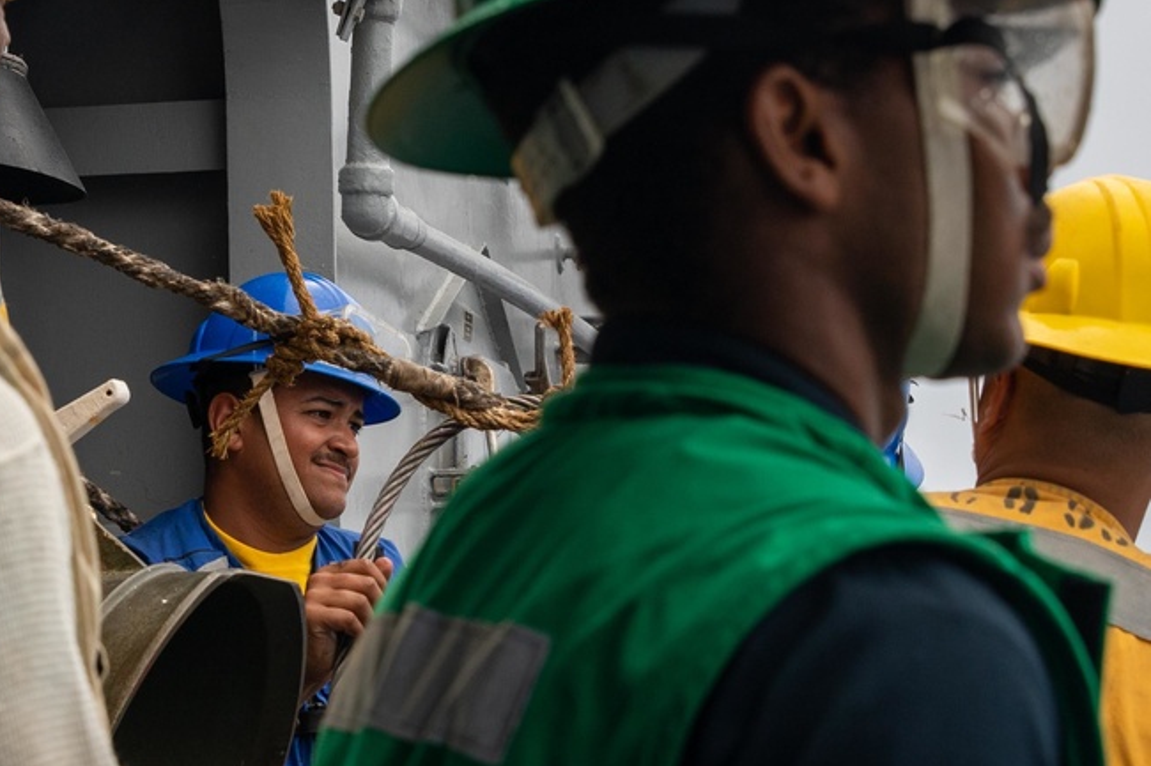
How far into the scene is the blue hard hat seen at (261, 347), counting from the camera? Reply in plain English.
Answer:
2.97 metres, roughly.
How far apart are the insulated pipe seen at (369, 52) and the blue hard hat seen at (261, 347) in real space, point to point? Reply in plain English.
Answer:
1.17 metres
